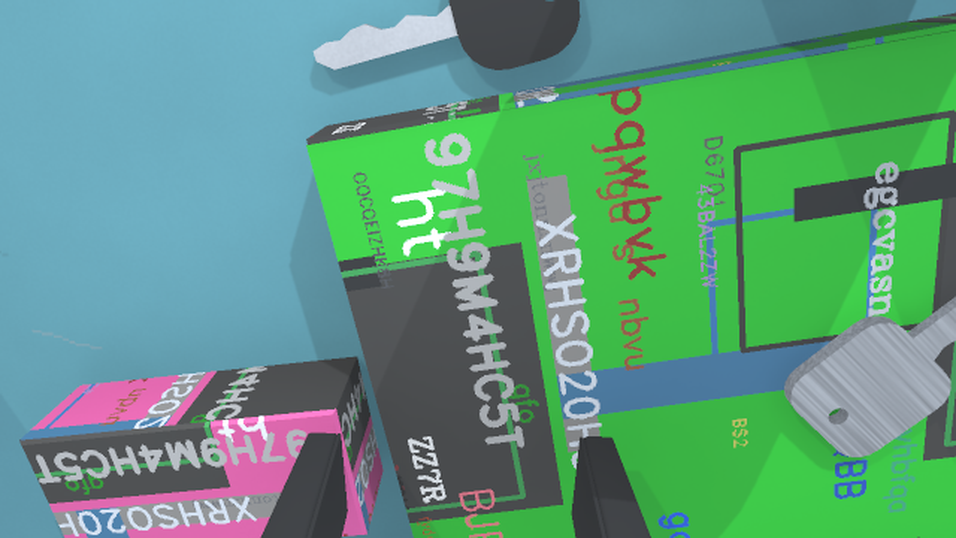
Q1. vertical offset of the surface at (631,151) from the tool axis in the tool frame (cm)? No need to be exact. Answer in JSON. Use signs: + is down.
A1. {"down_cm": -6}

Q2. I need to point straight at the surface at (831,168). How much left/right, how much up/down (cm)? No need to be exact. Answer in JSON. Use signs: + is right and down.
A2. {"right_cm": 7, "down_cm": -6}

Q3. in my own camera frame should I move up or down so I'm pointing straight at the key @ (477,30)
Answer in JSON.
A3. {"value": "up"}

